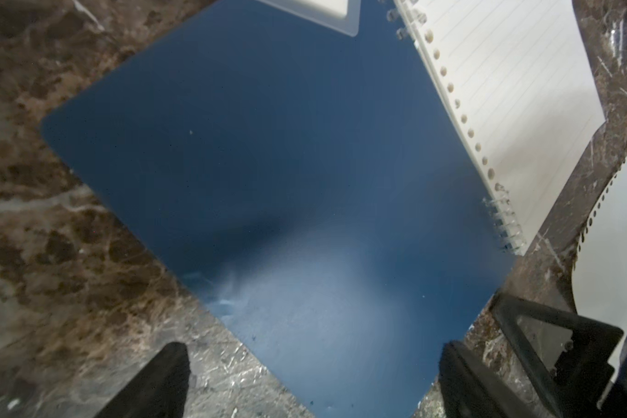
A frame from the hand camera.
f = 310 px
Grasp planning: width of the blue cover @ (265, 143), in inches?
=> 5.9 in.
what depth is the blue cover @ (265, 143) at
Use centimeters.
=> 13.0 cm.
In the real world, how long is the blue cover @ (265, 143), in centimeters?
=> 21.5 cm.
